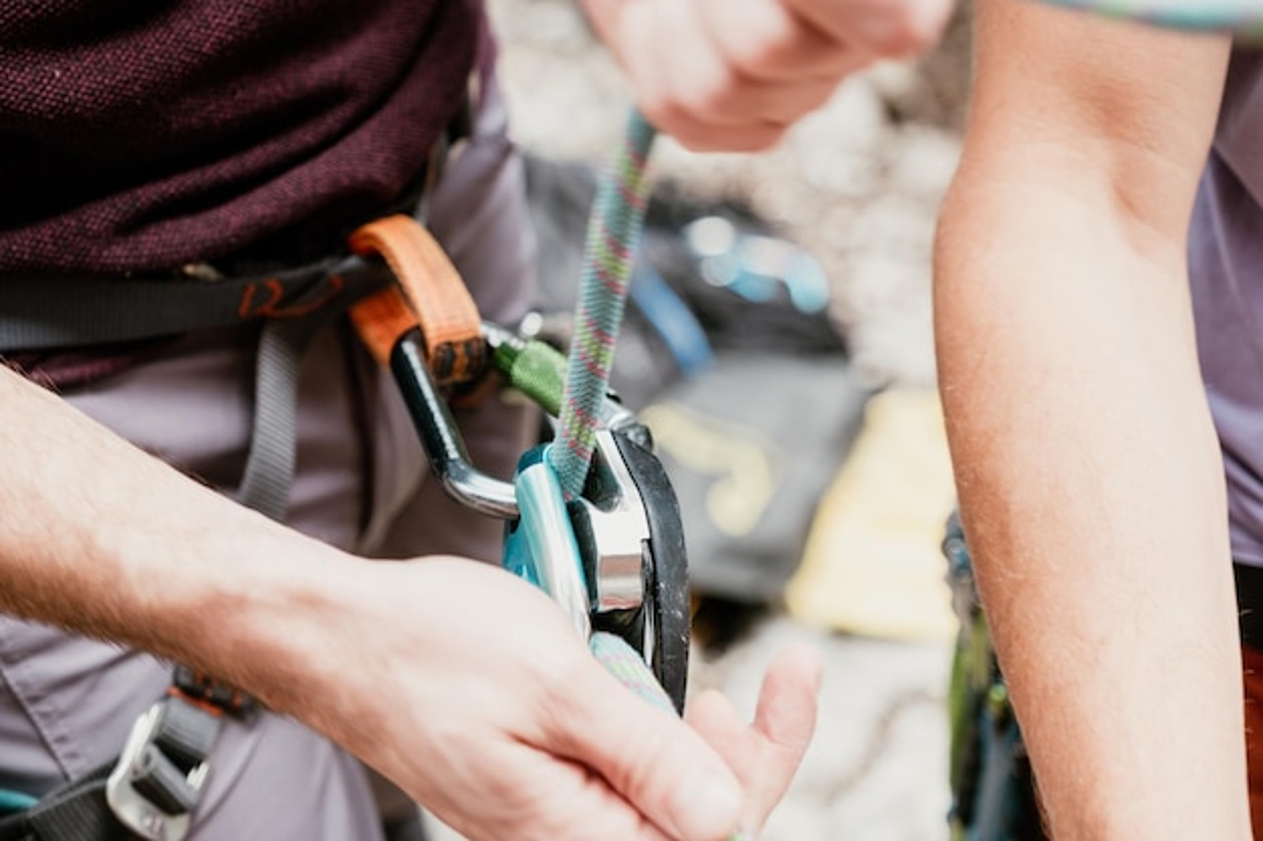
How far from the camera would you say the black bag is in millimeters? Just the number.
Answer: 1262
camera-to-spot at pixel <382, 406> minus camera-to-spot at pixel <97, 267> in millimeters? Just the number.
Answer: 109
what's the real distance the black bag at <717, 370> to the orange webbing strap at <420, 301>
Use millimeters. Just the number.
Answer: 644
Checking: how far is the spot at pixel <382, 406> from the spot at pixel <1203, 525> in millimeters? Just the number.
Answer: 284
